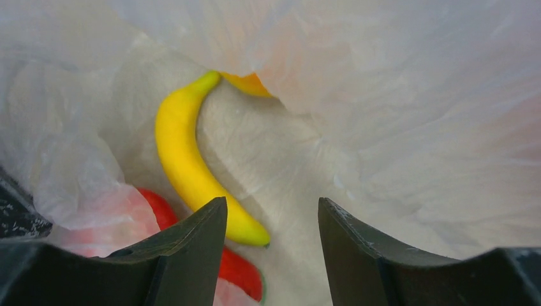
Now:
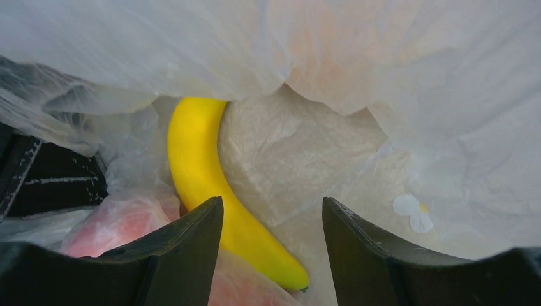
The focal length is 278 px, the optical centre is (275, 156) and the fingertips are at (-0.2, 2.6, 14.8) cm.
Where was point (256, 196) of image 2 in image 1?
[228, 175]
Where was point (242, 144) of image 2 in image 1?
[214, 133]
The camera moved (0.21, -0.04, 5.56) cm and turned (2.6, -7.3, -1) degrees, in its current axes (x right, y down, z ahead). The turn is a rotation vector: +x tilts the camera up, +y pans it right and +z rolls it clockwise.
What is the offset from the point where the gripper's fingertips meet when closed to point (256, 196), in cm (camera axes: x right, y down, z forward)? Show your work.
In image 1: (228, 175)
Lens distortion: small
Corrected for the turn = (228, 175) rotated by (-2.6, 7.3, 1) degrees = (263, 187)
Disparity in y = 187 − 196 = -9 px, too small to triangulate
Depth by eye ≈ 20.6 cm
Right of the camera = (x − centre x) × depth ÷ focal length = (256 − 275) × 20.6 ÷ 278 = -1.4 cm
Down from the camera = (y − centre y) × depth ÷ focal length = (196 − 156) × 20.6 ÷ 278 = 3.0 cm
Offset = (right, down, depth) − fingertips = (-1.4, 3.0, 20.6) − (-0.2, 2.6, 14.8) = (-1.2, 0.4, 5.8) cm
Between the fingers? no
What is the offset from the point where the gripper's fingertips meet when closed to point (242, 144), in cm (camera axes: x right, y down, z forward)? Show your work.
In image 1: (214, 133)
Lens distortion: small
Corrected for the turn = (214, 133) rotated by (-2.6, 7.3, 1) degrees = (251, 145)
Disparity in x = 251 − 242 = 9 px, too small to triangulate
Depth by eye ≈ 20.8 cm
Right of the camera = (x − centre x) × depth ÷ focal length = (242 − 275) × 20.8 ÷ 278 = -2.5 cm
Down from the camera = (y − centre y) × depth ÷ focal length = (144 − 156) × 20.8 ÷ 278 = -0.9 cm
Offset = (right, down, depth) − fingertips = (-2.5, -0.9, 20.8) − (-0.2, 2.6, 14.8) = (-2.3, -3.5, 6.0) cm
Between the fingers? no
